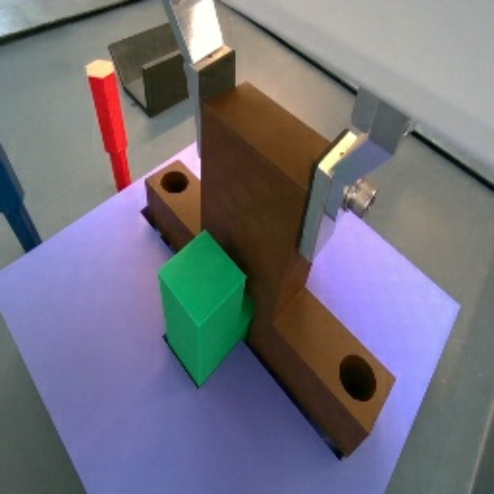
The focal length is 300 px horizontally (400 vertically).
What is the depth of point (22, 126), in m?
0.347
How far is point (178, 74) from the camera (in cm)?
37.5
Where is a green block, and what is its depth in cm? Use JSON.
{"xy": [207, 313], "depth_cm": 13.5}
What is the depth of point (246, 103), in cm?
14.6
